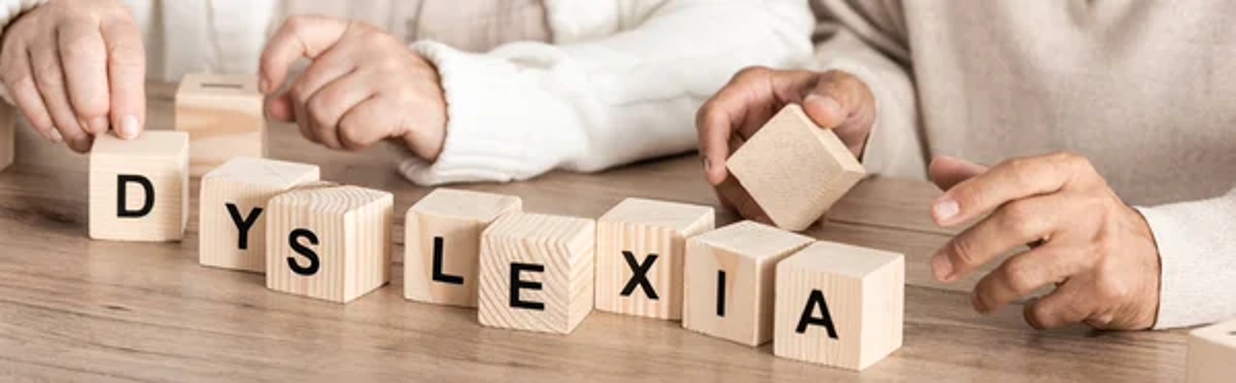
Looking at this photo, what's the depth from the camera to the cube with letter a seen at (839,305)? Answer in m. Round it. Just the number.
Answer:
1.17
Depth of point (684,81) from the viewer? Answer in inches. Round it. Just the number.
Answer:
64
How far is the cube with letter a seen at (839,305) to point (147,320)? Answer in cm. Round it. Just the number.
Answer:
31
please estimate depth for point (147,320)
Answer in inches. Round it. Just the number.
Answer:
48
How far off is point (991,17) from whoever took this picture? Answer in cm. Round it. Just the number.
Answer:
169
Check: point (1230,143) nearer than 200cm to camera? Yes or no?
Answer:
yes
